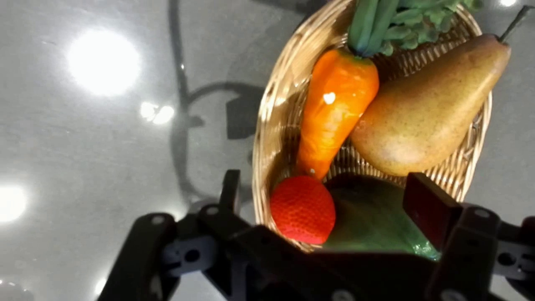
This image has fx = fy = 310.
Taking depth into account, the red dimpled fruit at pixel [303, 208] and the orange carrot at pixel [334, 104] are 2.7 inches apart.
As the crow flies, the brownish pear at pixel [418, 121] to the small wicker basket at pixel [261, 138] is 3.8 inches.
